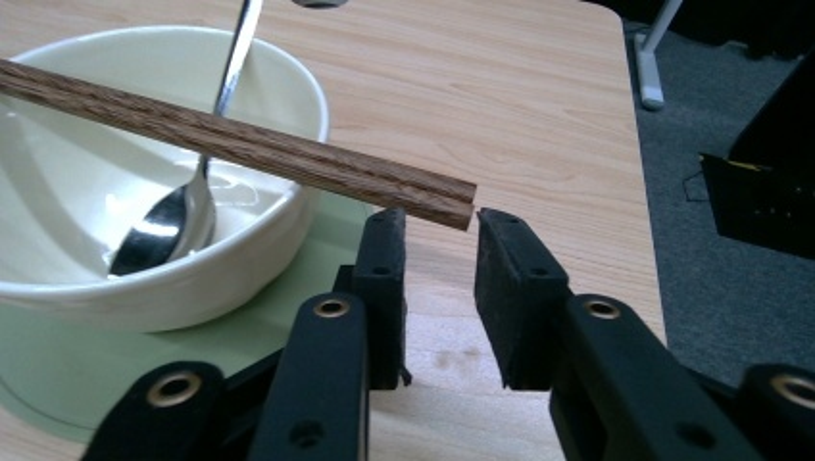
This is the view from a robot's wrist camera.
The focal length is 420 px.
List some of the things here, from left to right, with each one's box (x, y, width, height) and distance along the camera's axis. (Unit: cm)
1. white bowl: [0, 27, 329, 303]; 16.2 cm
2. brown wooden chopstick: [0, 60, 477, 170]; 11.9 cm
3. green round placemat: [0, 192, 371, 250]; 14.4 cm
4. silver metal spoon: [110, 0, 153, 277]; 15.3 cm

